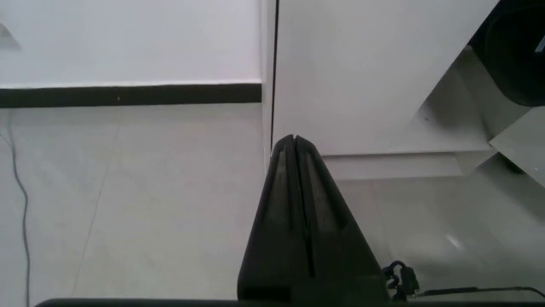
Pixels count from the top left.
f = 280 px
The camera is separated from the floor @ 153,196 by 72 centimetres.
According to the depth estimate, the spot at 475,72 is 69 centimetres from the camera.
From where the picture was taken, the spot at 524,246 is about 70 centimetres away.
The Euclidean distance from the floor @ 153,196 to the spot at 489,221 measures 89 centimetres.
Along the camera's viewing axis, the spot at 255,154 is 80 centimetres out.
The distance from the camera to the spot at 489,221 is 73 centimetres.
